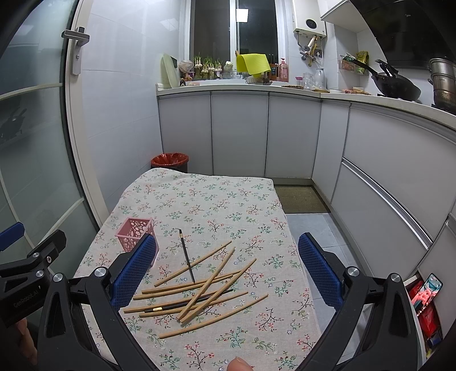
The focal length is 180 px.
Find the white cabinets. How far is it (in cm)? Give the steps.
Pixel: (239, 134)
Edges: (212, 134), (266, 135)
Size in pixels = sqrt((266 - 212)**2 + (135 - 134)**2) = 54 px
Physical size ~ 38.8 cm
Distance from the camera = focal length * physical size / size in pixels = 180 * 38.8 / 54 = 129.3 cm
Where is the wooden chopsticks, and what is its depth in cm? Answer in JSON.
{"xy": [203, 287], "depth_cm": 32.6}
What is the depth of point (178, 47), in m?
1.314
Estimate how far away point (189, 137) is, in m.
1.234
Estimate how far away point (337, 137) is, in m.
0.877
